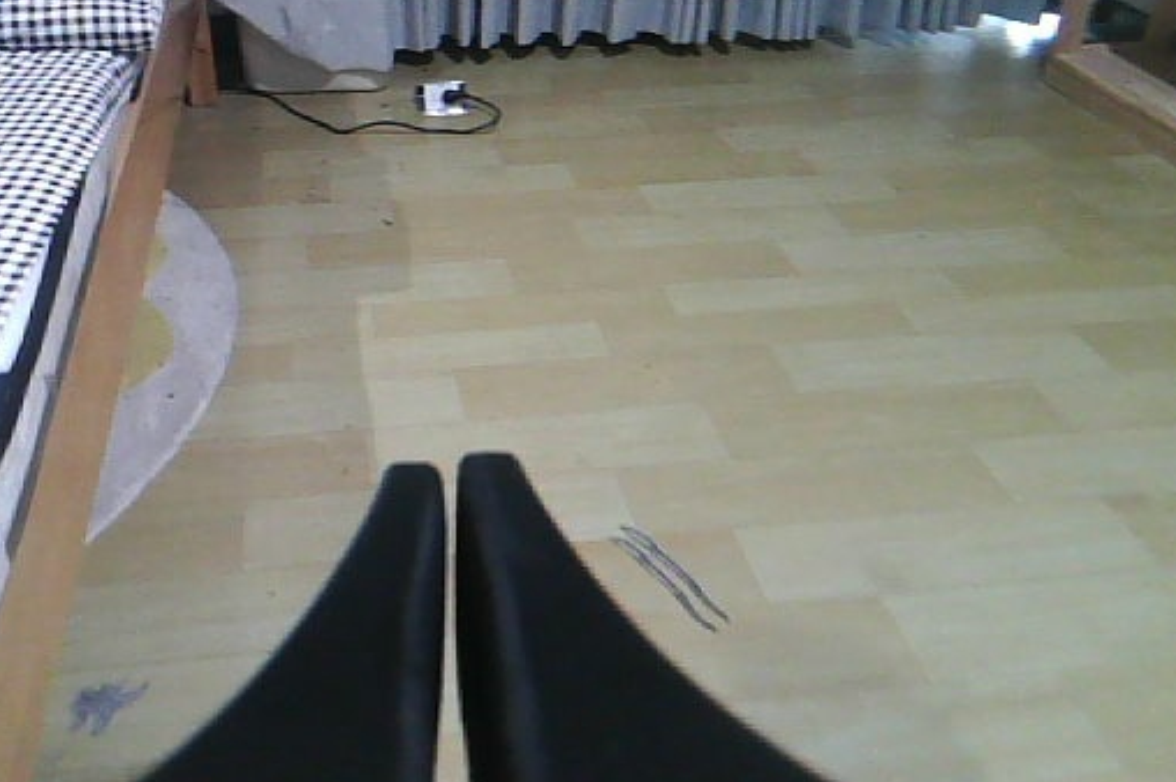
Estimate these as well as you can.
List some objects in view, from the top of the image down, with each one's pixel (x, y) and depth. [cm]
white power strip: [436, 98]; 261.6 cm
round rug: [181, 343]; 177.8 cm

